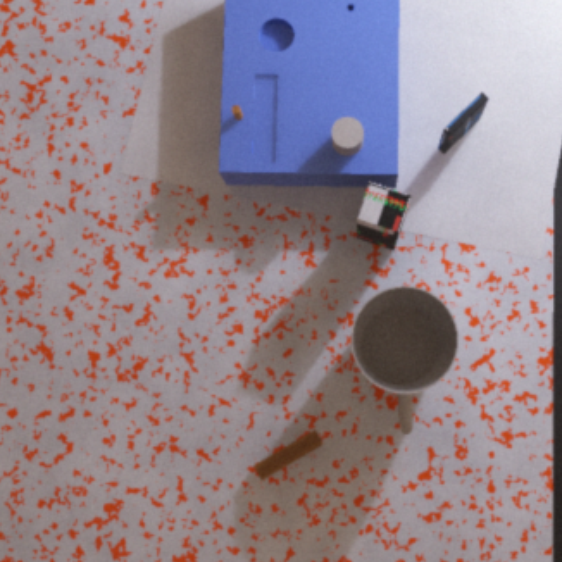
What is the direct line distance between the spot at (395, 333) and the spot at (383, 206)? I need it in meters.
About 0.14 meters
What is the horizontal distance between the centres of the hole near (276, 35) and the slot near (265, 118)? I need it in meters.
About 0.08 meters
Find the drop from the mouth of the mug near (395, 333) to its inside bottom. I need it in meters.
About 0.08 meters
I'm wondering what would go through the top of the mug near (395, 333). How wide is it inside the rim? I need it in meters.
About 0.09 meters
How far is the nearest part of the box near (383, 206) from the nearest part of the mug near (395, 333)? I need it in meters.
About 0.04 meters
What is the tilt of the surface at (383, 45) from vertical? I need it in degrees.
About 90 degrees
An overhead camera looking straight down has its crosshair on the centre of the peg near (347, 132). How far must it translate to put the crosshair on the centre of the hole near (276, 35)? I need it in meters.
About 0.12 meters
